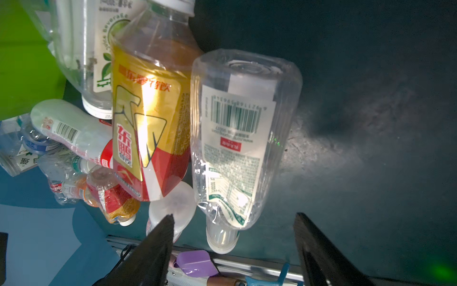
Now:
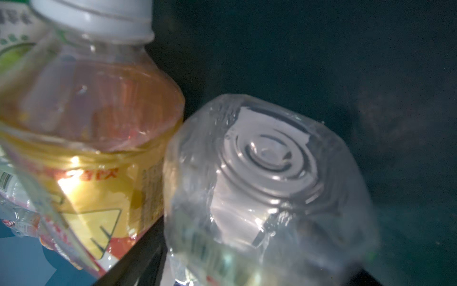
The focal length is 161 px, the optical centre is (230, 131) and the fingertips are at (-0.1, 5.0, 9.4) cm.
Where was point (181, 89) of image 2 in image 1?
[201, 49]
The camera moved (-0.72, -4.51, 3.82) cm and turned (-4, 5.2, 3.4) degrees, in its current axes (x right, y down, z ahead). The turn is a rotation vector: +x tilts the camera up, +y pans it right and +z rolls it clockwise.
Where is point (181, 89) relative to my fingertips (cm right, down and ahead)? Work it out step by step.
Match in image 1: (201, 49)
Lens distortion: small, but non-square pixels can throw off triangulation
Depth ~ 9.5 cm
Right of the camera ~ -2.8 cm
Down from the camera ~ -2.3 cm
Offset = (right, down, depth) - fingertips = (-2.8, -2.3, 9.5) - (-0.1, 5.0, 9.4) = (-2.7, -7.3, 0.1) cm
Between the fingers? no
